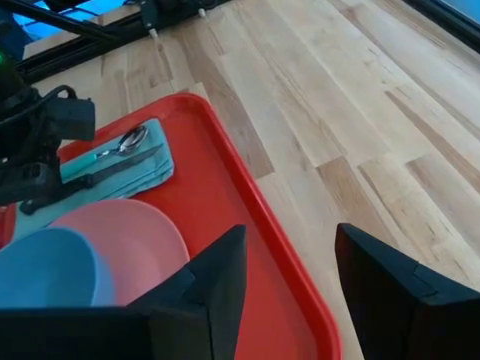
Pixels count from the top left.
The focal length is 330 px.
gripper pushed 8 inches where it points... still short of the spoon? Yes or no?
yes

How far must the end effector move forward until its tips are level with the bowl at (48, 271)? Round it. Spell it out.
eight inches

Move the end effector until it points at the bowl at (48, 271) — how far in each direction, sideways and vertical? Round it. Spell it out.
left nine inches, down six inches

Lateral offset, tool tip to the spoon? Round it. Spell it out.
left eight inches

